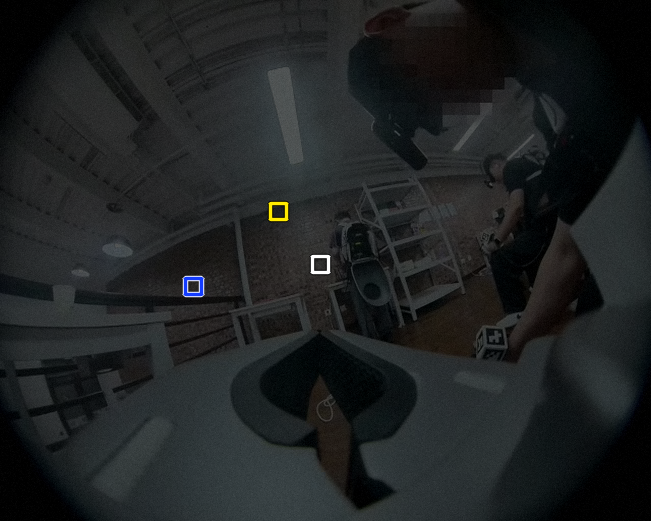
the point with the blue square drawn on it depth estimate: 2.3 metres.
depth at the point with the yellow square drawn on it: 2.6 metres.
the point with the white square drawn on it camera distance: 2.4 metres.
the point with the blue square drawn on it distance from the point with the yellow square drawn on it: 2.1 metres.
